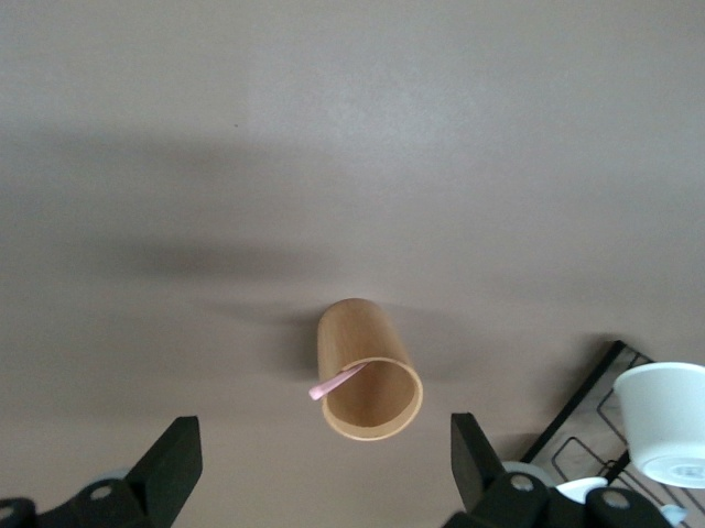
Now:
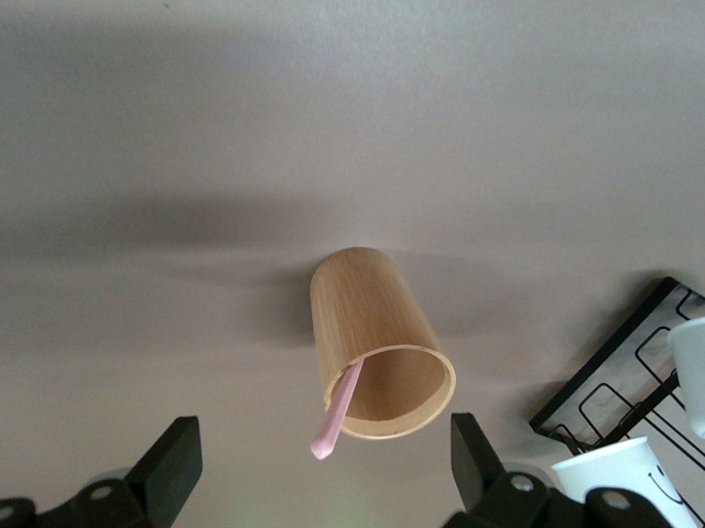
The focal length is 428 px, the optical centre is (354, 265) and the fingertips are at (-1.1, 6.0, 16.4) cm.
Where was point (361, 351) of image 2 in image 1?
[351, 361]
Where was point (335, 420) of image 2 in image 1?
[326, 390]
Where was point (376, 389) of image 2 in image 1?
[362, 406]
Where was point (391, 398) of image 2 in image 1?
[374, 412]
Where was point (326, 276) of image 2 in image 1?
[330, 318]
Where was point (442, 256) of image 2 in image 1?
[424, 310]
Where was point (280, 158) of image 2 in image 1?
[300, 226]
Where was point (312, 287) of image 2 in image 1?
[319, 327]
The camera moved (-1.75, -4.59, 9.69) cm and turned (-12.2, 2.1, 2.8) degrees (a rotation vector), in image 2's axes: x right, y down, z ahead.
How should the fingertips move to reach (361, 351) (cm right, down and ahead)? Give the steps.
Same point in image 1: (351, 361)
Lens distortion: small
With the camera's turn undone = (351, 361) rotated by (12.2, -2.1, -2.8) degrees = (338, 269)
Shift in y = 269 - 351 = -82 px
Pixels from centre = 269 - 265 = 4 px
Depth = (focal length × move down - pixels from centre × move ahead) / shift = (428 × (-4.59) - 4 × 9.69) / (-82) = (-1964.52 - 38.76) / (-82) = -2003.28 / (-82) = 24.4 cm
Right of the camera = (x - centre x) × depth / focal length = (361 - 354) × 24.4 / 428 = 0.4 cm
Down from the camera = (y - centre y) × depth / focal length = (351 - 265) × 24.4 / 428 = 4.9 cm
From the fingertips = (right, down, depth) - fingertips = (0.4, 4.9, 24.4) - (-1.1, 6.0, 16.4) = (1.5, -1.1, 8.0) cm
Between the fingers? no
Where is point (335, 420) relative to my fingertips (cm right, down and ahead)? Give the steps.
Same point in image 1: (326, 390)
Lens distortion: small
With the camera's turn undone = (326, 390) rotated by (12.2, -2.1, -2.8) degrees = (315, 297)
Shift in y = 297 - 420 = -123 px
Pixels from centre = 297 - 265 = 32 px
Depth = (focal length × move down - pixels from centre × move ahead) / shift = (428 × (-4.59) - 32 × 9.69) / (-123) = (-1964.52 - 310.08) / (-123) = -2274.6 / (-123) = 18.5 cm
Right of the camera = (x - centre x) × depth / focal length = (335 - 354) × 18.5 / 428 = -0.8 cm
Down from the camera = (y - centre y) × depth / focal length = (420 - 265) × 18.5 / 428 = 6.7 cm
From the fingertips = (right, down, depth) - fingertips = (-0.8, 6.7, 18.5) - (-1.1, 6.0, 16.4) = (0.3, 0.7, 2.1) cm
Between the fingers? no
